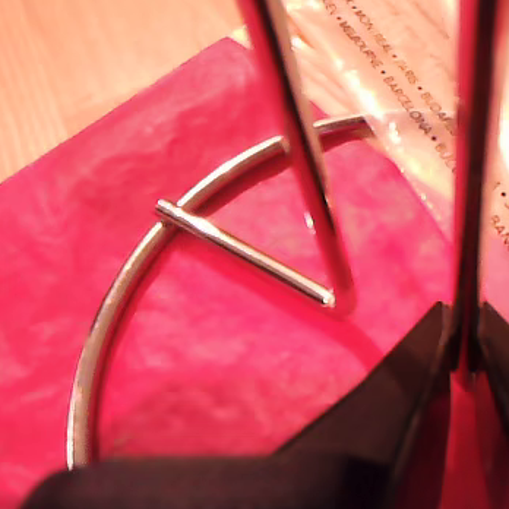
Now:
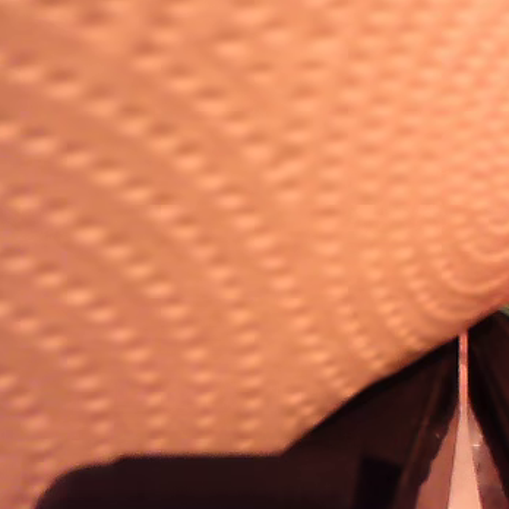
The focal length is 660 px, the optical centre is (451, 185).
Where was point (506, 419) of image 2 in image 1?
on the gripper
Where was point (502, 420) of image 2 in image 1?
on the gripper
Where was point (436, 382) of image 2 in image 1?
on the gripper
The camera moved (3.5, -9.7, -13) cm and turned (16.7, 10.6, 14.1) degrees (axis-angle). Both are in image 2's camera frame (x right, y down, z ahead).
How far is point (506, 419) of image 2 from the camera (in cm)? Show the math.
In image 1: it moves with the camera, so can't triangulate
Depth ≈ 8.7 cm
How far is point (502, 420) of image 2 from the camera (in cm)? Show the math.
In image 1: it moves with the camera, so can't triangulate
Depth ≈ 8.9 cm
